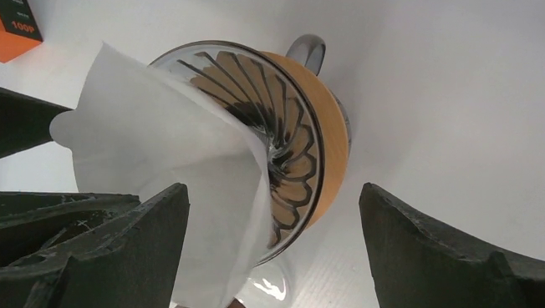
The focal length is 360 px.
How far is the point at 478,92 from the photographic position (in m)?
0.281

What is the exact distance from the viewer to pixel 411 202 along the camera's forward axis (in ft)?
0.998

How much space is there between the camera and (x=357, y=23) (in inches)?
11.82

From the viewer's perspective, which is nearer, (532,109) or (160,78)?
(160,78)

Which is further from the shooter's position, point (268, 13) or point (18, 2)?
point (18, 2)

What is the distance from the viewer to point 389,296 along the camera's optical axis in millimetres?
112

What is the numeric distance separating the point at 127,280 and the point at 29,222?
0.216 ft

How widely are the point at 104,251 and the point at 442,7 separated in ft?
0.982

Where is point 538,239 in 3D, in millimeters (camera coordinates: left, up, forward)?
(-211, -68, 281)

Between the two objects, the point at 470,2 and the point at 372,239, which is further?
the point at 470,2

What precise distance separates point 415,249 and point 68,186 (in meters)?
0.404

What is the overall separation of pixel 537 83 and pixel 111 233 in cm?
31.0

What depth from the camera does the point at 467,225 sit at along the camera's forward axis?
0.294 meters

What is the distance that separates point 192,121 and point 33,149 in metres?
0.341

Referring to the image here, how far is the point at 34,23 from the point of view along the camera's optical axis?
0.383 metres

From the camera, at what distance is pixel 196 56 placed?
0.160 m

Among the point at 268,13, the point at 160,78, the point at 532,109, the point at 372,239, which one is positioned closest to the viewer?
the point at 372,239

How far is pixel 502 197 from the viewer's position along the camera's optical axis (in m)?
0.284

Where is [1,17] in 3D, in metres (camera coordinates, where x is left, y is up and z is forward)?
(0.261, 0.131, 0.346)

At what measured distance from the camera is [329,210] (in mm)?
324

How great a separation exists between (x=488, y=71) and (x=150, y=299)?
28.9 cm

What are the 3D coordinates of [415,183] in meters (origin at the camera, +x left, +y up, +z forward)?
(-0.121, -0.025, 0.301)

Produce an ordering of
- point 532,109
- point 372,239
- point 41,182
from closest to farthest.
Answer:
point 372,239 < point 532,109 < point 41,182
